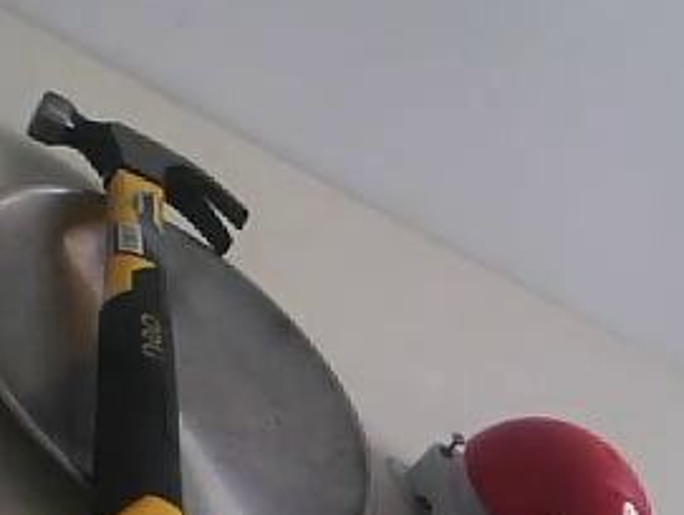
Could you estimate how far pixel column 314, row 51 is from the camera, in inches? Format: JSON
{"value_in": 28.6}

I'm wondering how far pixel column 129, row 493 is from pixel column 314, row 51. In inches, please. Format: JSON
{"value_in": 16.0}

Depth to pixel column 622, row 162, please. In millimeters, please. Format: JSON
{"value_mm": 818}

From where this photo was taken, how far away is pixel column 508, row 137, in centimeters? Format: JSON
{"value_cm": 78.9}

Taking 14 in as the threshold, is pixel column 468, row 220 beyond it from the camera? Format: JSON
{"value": true}

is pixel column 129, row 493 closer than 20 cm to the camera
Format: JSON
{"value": false}

